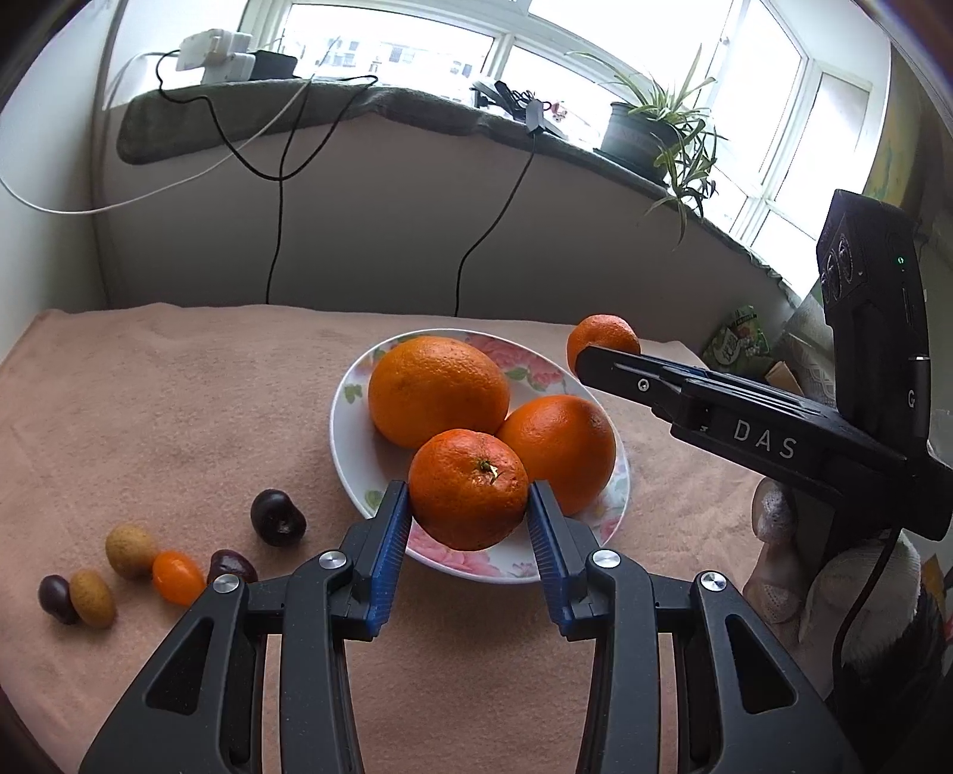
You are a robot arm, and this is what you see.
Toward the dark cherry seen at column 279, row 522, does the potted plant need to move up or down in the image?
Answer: down
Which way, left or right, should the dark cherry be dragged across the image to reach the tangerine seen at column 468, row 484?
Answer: right
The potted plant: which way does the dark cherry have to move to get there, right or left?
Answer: right
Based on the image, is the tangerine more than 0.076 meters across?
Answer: nope
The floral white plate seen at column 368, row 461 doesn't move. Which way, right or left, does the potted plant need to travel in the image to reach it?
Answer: left
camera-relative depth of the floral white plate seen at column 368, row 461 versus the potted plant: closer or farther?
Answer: closer
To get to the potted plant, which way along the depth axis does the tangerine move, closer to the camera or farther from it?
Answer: farther
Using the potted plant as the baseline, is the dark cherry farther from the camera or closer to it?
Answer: closer
